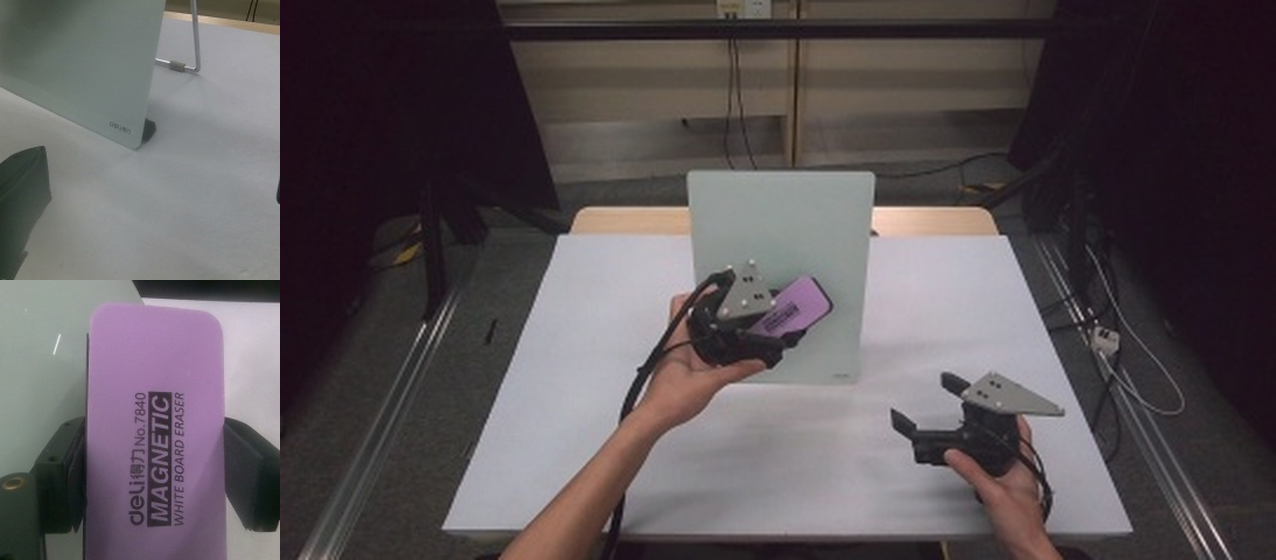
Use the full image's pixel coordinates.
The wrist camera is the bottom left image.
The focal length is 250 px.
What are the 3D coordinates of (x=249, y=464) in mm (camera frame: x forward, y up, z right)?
(72, -13, 30)

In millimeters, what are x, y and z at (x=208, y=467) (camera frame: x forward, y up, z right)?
(83, -15, 22)

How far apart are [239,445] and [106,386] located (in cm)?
4.4

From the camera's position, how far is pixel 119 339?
8.3cm

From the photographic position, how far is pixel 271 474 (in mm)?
67

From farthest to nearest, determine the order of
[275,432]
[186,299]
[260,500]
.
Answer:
[186,299]
[275,432]
[260,500]

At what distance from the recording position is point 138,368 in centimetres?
8.2

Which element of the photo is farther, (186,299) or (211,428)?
(186,299)

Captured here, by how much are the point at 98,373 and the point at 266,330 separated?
1.257ft

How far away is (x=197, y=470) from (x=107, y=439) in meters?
0.030

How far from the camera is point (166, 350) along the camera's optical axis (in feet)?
0.277

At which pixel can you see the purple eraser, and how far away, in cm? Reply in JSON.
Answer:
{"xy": [154, 442], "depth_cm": 8.1}

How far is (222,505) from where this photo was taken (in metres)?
0.082

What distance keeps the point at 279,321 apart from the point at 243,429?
15.34 inches

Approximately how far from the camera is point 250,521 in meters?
0.073

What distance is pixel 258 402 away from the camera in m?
0.301

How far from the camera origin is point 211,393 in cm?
8.6
